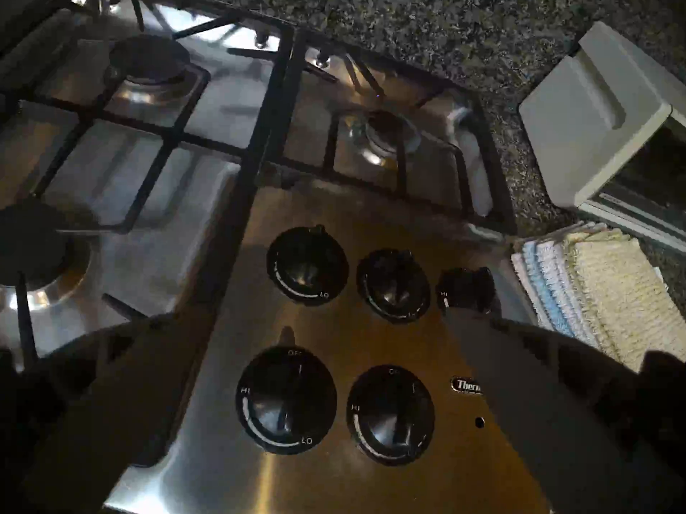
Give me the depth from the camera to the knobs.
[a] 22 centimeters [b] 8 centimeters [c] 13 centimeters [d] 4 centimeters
a
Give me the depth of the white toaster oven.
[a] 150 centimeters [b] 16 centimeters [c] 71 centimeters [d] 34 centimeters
d
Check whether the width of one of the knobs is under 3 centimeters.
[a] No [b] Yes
a
